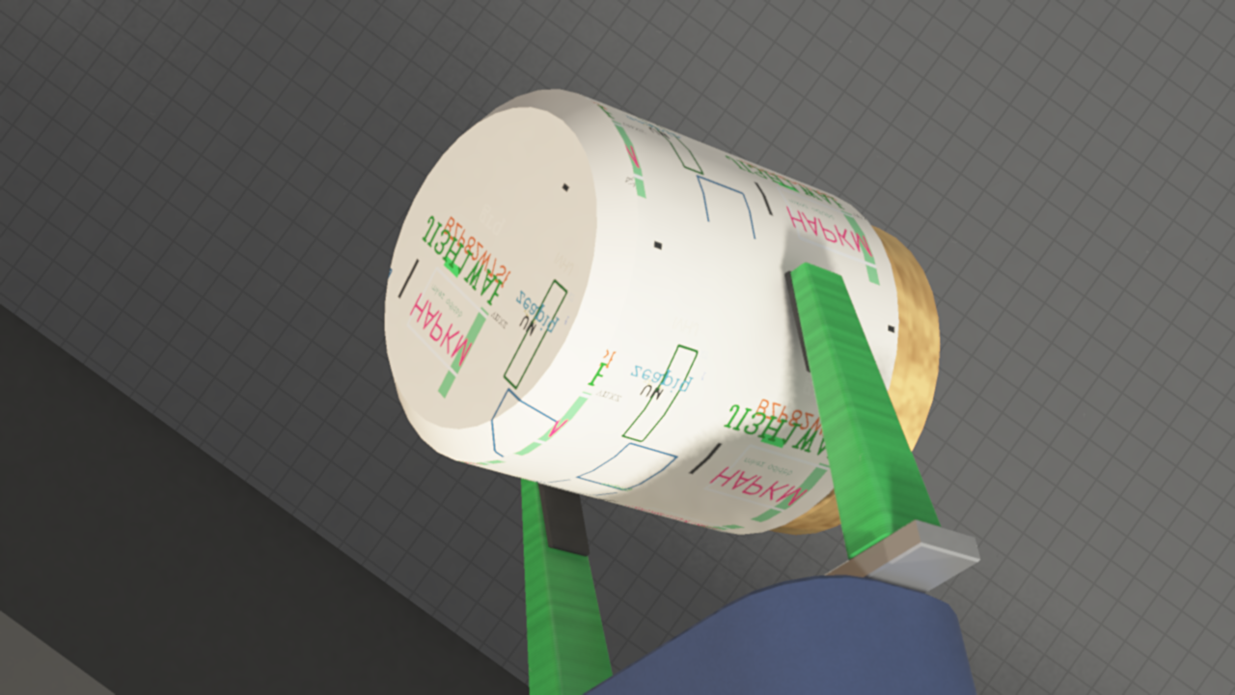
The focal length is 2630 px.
Before I go further, how long is the jar @ (638,317)?
Answer: About 12.8 centimeters.
Width of the jar @ (638,317) greater than 10 centimeters? Return a boolean.
Answer: False
i need the depth for the jar @ (638,317)
Answer: About 54.8 centimeters.
